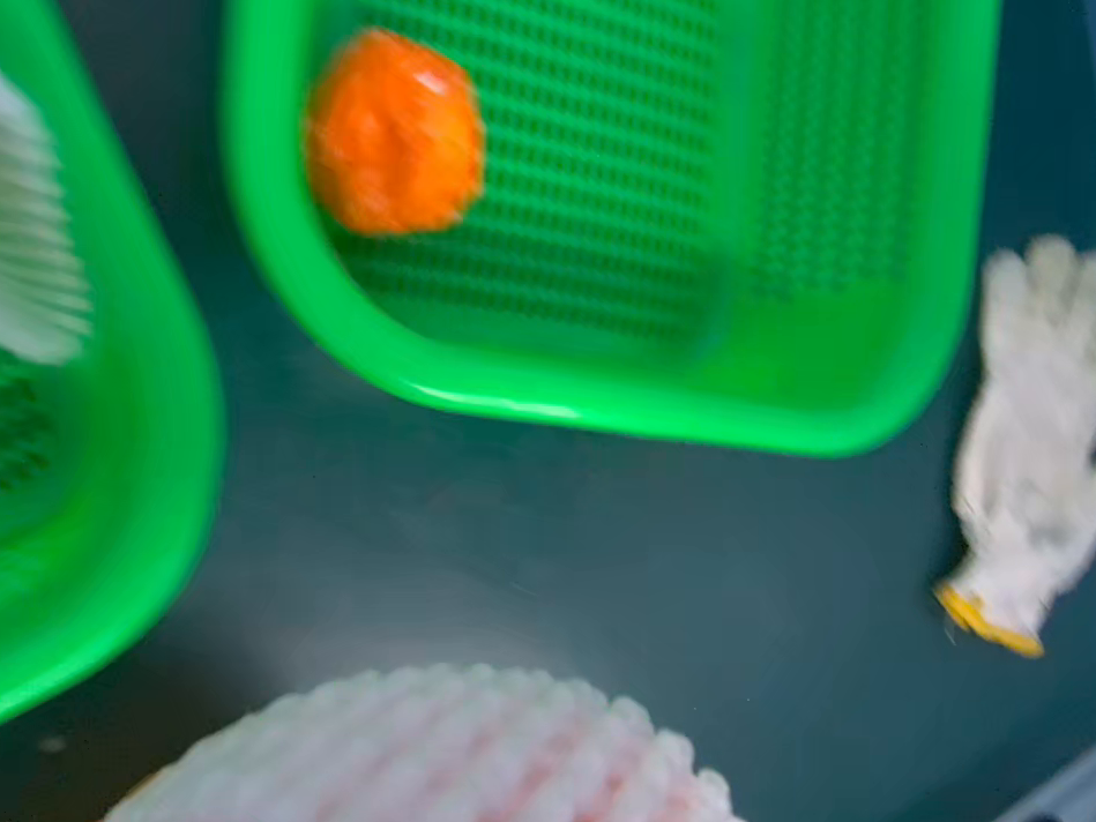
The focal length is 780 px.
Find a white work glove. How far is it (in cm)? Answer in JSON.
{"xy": [1044, 497], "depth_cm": 43.5}
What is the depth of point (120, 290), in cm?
18.4
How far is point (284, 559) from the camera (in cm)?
30.0
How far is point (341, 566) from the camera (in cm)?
30.8
